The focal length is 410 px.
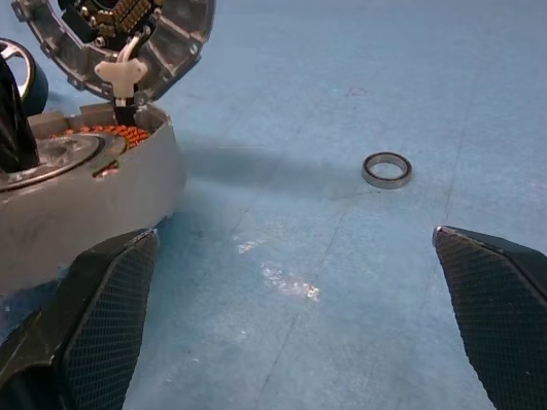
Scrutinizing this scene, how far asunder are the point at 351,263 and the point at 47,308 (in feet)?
0.47

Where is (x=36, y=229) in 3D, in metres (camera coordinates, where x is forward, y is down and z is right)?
(0.117, 0.007, -0.070)

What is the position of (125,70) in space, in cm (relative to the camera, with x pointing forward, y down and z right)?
(15.1, -5.1, -5.6)

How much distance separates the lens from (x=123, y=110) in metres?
0.16

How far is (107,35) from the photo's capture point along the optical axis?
15.1cm

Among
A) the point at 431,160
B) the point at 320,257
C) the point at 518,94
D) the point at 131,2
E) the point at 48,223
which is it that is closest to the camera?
the point at 48,223

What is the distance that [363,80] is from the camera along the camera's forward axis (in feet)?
0.98

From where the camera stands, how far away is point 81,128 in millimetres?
175

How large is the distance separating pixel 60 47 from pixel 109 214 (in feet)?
0.26

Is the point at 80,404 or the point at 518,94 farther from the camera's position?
the point at 518,94

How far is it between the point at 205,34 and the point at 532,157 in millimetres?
195

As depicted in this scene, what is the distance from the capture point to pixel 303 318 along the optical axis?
172 mm

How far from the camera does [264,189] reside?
0.747 feet

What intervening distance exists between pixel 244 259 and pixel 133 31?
0.11m

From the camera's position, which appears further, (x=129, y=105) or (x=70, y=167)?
(x=129, y=105)

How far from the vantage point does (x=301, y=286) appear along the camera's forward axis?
7.19 inches

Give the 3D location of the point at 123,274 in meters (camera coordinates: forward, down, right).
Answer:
(0.079, 0.014, -0.030)

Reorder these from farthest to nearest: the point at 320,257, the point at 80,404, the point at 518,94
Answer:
the point at 518,94 > the point at 320,257 > the point at 80,404

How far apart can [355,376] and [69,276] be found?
4.59 inches

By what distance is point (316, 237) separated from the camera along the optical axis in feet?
0.66

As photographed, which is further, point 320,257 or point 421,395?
point 320,257

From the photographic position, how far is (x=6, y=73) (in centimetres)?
12.4

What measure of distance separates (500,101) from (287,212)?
170mm
